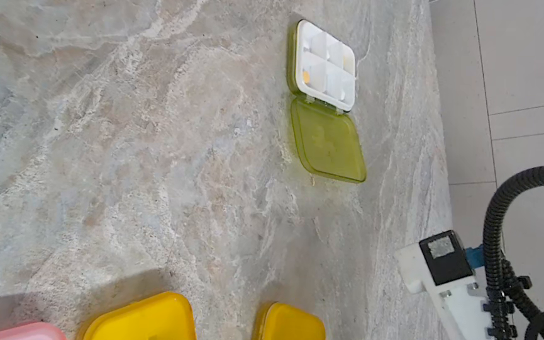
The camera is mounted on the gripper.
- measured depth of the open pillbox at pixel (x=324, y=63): 40.7 centimetres
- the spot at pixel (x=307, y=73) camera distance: 38.9 centimetres
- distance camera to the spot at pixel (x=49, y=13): 22.7 centimetres
